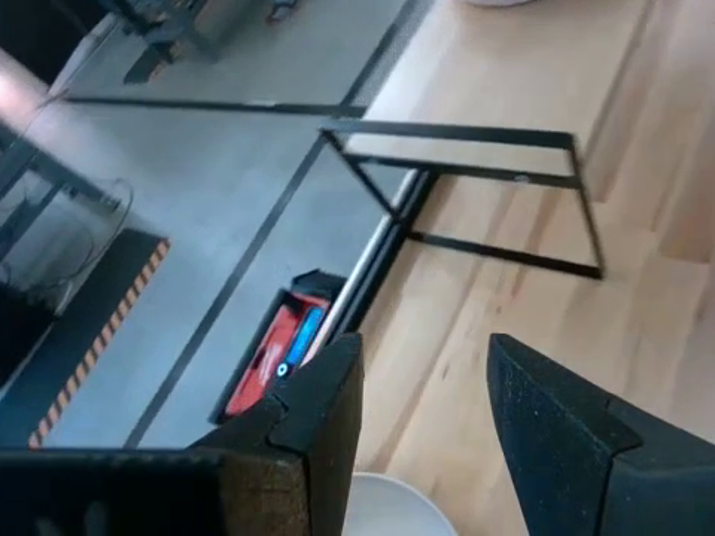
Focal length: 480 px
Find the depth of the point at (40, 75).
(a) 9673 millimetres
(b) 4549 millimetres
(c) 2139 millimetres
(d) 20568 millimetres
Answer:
(b) 4549 millimetres
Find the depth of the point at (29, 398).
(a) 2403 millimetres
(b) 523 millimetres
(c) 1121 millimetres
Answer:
(a) 2403 millimetres
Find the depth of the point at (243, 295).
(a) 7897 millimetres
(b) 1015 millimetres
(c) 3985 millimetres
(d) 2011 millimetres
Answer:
(d) 2011 millimetres
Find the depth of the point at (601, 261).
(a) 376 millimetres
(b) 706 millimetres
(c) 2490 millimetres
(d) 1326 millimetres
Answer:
(a) 376 millimetres
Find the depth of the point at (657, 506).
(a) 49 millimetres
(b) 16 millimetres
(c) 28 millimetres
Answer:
(a) 49 millimetres
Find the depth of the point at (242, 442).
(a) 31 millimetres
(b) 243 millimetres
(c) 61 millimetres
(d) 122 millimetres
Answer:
(c) 61 millimetres
